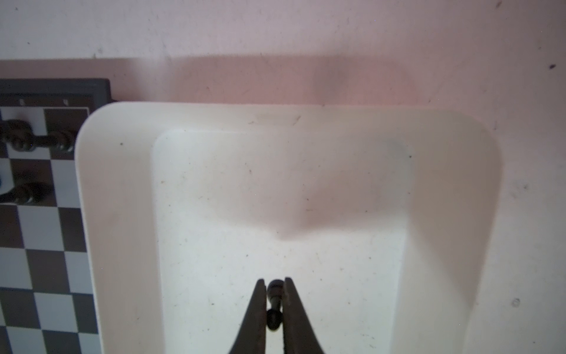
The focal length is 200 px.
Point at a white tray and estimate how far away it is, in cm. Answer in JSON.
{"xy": [348, 199], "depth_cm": 12.5}
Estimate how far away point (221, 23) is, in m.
0.12
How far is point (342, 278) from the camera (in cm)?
13.3
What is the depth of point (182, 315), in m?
0.15
